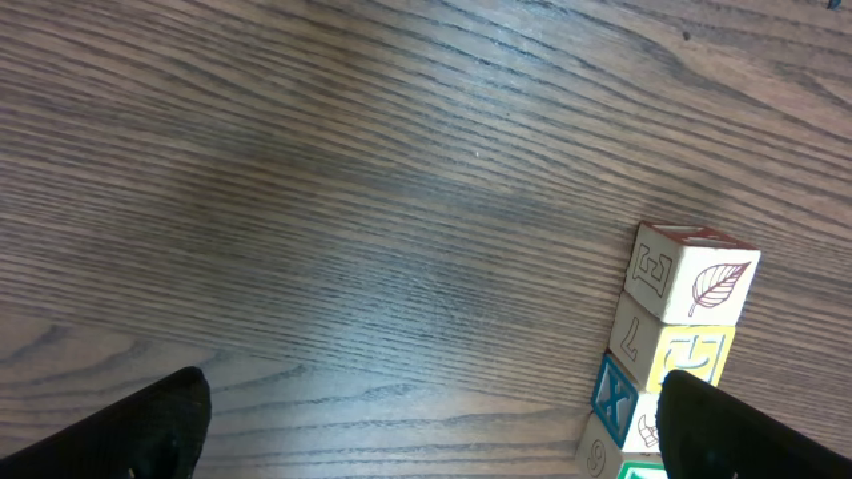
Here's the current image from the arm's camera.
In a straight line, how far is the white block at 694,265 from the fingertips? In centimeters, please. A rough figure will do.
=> Roughly 11 centimeters.
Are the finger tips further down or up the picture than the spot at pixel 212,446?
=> Up.
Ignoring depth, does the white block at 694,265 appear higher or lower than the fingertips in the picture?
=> Higher.
